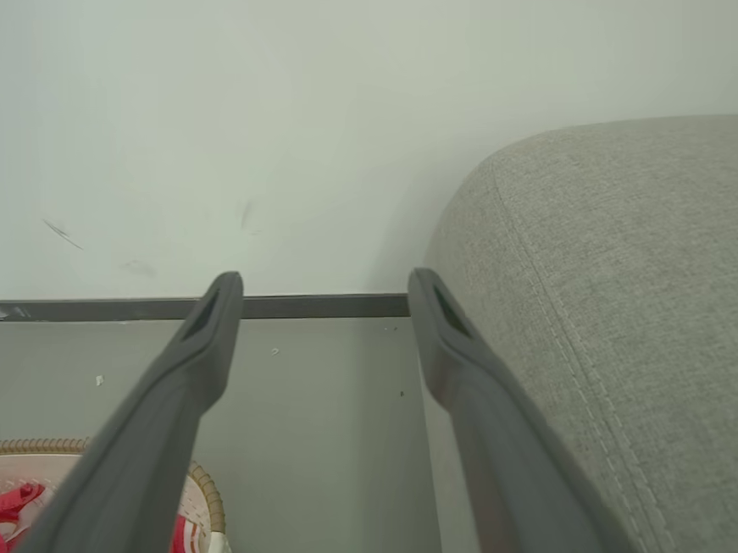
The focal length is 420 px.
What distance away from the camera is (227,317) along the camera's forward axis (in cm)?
9.1

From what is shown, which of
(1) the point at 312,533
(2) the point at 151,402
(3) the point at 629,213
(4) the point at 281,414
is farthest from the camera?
(4) the point at 281,414

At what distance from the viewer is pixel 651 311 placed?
0.18 metres

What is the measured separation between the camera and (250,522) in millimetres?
429

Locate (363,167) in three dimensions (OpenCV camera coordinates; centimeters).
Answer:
(-0.6, -11.8, 45.5)

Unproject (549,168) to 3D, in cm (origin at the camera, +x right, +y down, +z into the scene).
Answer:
(10.6, -6.5, 26.7)

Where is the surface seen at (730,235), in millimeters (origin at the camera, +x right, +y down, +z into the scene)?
(150, -18, 195)

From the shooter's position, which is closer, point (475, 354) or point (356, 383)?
point (475, 354)

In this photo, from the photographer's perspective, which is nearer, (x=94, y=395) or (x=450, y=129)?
(x=450, y=129)

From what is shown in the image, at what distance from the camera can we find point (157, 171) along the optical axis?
0.45 m

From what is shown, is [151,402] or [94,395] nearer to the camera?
[151,402]

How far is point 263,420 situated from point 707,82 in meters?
0.56

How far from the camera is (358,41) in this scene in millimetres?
365

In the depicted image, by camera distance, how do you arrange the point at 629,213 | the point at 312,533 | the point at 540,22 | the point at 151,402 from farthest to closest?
the point at 312,533
the point at 540,22
the point at 629,213
the point at 151,402

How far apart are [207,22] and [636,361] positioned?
390 millimetres

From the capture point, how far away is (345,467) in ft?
1.56

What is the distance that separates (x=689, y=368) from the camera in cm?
16.1

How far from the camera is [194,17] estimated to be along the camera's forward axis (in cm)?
34.1

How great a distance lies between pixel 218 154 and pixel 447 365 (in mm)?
422

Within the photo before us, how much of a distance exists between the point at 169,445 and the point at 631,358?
167 millimetres

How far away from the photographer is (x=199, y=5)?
336 millimetres

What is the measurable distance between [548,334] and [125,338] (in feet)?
1.99

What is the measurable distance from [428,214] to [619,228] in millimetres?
297
